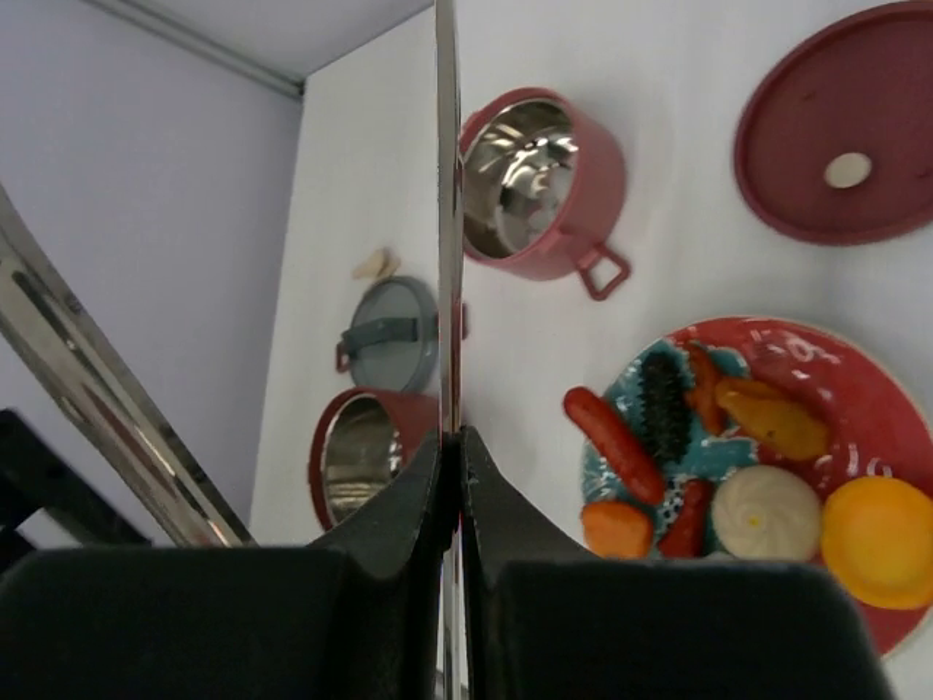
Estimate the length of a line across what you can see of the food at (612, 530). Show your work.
True size ≈ 4.6 cm
Endpoints: (583, 530), (652, 530)
Size in pixels = 652 − 583 = 69 px
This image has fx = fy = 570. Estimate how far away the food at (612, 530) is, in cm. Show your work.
Distance from the camera = focal length × true size ÷ size in pixels = 570 × 4.6 ÷ 69 = 38.0 cm
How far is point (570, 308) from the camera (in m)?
0.476
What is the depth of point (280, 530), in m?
0.758
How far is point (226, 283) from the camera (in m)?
0.854
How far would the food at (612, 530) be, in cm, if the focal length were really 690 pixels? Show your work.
Distance from the camera = focal length × true size ÷ size in pixels = 690 × 4.6 ÷ 69 = 46.0 cm
